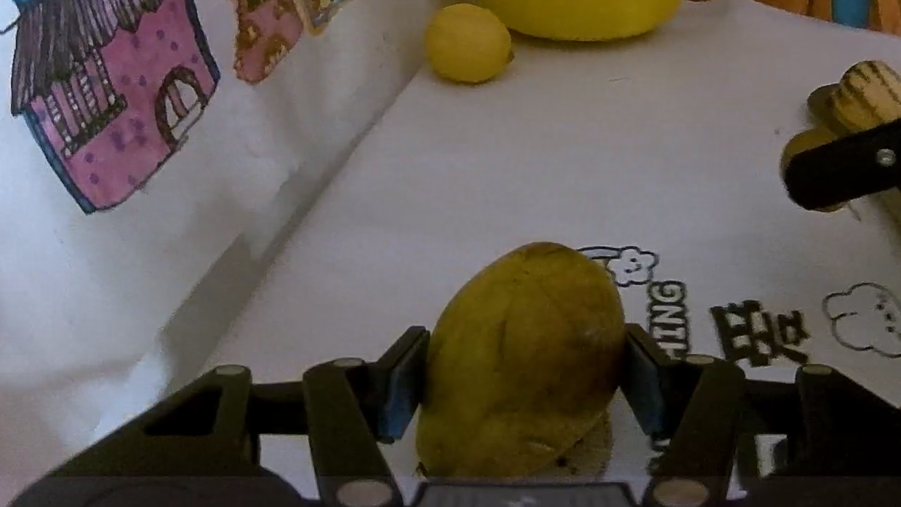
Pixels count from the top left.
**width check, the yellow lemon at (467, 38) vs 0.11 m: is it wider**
No.

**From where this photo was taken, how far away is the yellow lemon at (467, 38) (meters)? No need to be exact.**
0.34 m.

